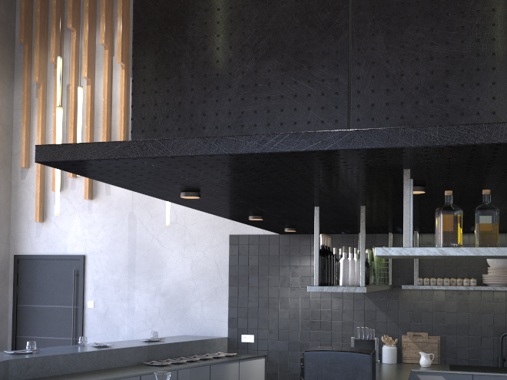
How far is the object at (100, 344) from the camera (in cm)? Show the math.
Opposite edges: (88, 343), (111, 344)
Physical span ≈ 22.5 cm
Apparent span = sqrt((111 - 88)^2 + (344 - 343)^2) = 23 px
Focal length ≈ 680 px
Depth = focal length * physical span / apparent span = 680 * 22.5 / 23 = 665.2 cm
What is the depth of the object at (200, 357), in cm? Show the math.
Opposite edges: (188, 358), (212, 356)
Physical span ≈ 25.5 cm
Apparent span = sqrt((212 - 188)^2 + (358 - 356)^2) = 24 px
Depth = focal length * physical span / apparent span = 680 * 25.5 / 24 = 722.5 cm
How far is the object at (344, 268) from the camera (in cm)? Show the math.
Opposite edges: (344, 246), (344, 286)
Physical span ≈ 30.8 cm
Apparent span = 286 - 246 = 40 px
Depth = focal length * physical span / apparent span = 680 * 30.8 / 40 = 523.6 cm
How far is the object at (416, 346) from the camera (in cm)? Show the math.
Opposite edges: (401, 348), (440, 348)
Physical span ≈ 41.2 cm
Apparent span = 440 - 401 = 39 px
Depth = focal length * physical span / apparent span = 680 * 41.2 / 39 = 718.4 cm
